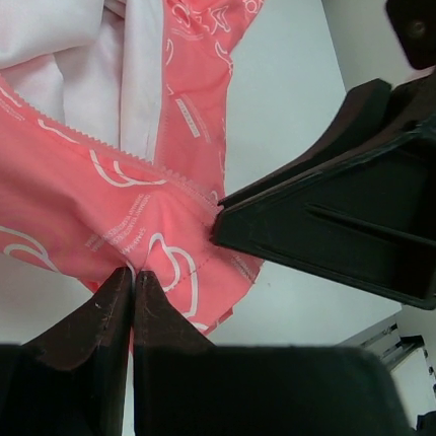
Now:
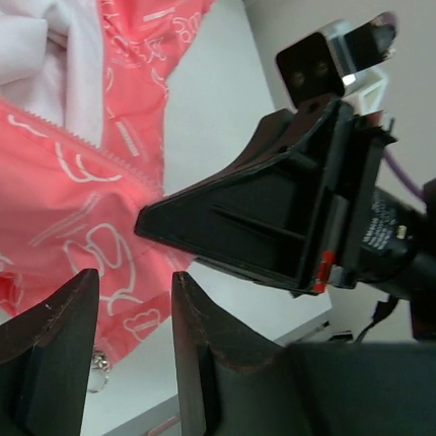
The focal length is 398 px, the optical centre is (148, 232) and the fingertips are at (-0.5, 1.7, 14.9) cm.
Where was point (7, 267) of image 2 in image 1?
[57, 268]
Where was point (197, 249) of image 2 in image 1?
[287, 261]
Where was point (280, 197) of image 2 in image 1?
[402, 189]
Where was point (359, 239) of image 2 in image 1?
out of view
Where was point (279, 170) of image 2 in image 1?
[403, 154]
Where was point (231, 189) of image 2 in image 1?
[334, 183]
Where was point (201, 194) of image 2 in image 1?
[293, 192]
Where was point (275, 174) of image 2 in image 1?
[396, 160]
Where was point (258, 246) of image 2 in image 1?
[369, 256]
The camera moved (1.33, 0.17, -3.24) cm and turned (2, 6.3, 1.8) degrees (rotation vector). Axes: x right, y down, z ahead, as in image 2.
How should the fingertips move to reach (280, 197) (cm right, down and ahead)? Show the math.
Same point in image 1: (402, 189)
Lens distortion: small
Without the rotation = (402, 189) rotated by (-2, -6.3, -1.8) degrees = (342, 198)
Shift in x = 342 - 280 = 62 px
Pixels from centre = 342 - 148 = 194 px
Depth = (focal length · move right - pixels from centre · move ahead) / shift = (398 · 1.33 - 194 · (-3.24)) / 62 = (529.34 - (-628.56)) / 62 = 1157.9 / 62 = 18.7 cm
Right of the camera = (x - centre x) · depth / focal length = (280 - 148) · 18.7 / 398 = 6.2 cm
Down from the camera = (y - centre y) · depth / focal length = (197 - 232) · 18.7 / 398 = -1.6 cm
From the fingertips = (right, down, depth) - fingertips = (6.2, -1.6, 18.7) - (-0.5, 1.7, 14.9) = (6.7, -3.3, 3.8) cm
Between the fingers? no
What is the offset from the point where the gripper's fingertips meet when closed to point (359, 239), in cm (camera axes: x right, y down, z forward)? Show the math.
Same point in image 1: out of view, so can't triangulate
Estimated depth ≈ 18.7 cm
Right of the camera = (x - centre x) · depth / focal length = (359 - 148) · 18.7 / 398 = 9.9 cm
Down from the camera = (y - centre y) · depth / focal length = (239 - 232) · 18.7 / 398 = 0.3 cm
From the fingertips = (right, down, depth) - fingertips = (9.9, 0.3, 18.7) - (-0.5, 1.7, 14.9) = (10.4, -1.4, 3.8) cm
Between the fingers? no
